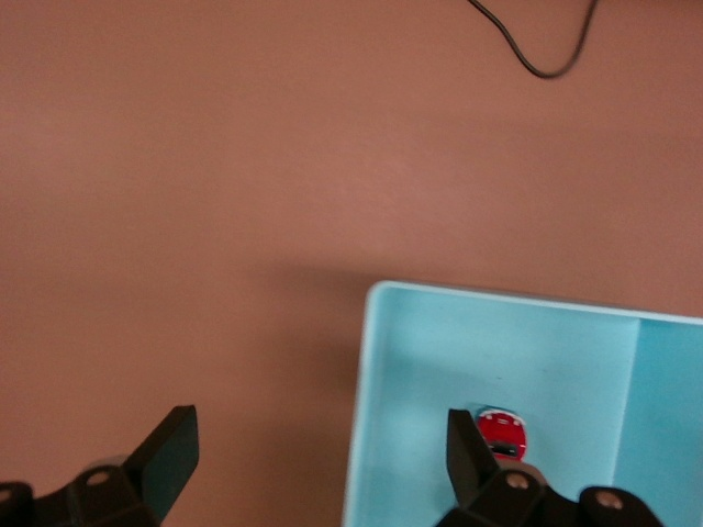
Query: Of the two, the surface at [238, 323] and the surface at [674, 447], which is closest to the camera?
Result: surface at [674, 447]
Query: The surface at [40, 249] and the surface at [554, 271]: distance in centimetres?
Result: 50.5
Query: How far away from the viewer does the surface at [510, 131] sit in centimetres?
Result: 36.9
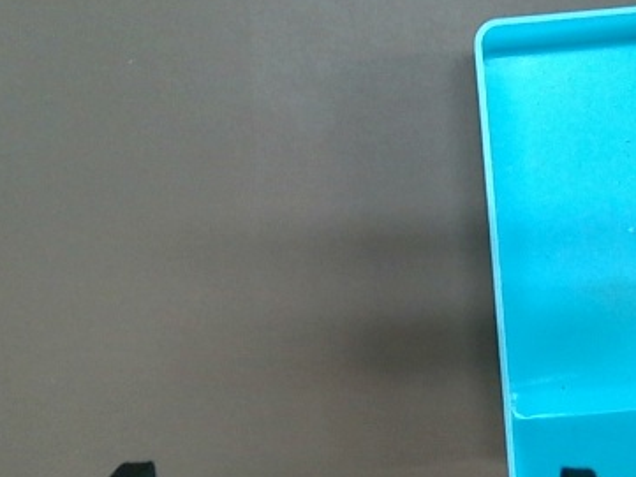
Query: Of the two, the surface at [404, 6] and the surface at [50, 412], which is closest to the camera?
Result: surface at [404, 6]
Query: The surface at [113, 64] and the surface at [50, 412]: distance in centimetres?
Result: 29.4
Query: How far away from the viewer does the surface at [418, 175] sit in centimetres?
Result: 52.2
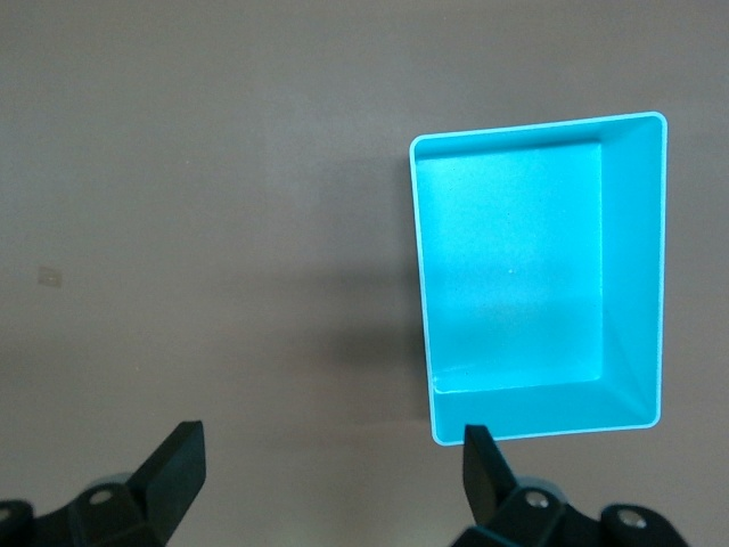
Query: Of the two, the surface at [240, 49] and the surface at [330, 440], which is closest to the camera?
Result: surface at [240, 49]
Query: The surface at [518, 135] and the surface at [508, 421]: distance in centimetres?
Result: 30.7
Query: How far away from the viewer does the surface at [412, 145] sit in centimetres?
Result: 41.2
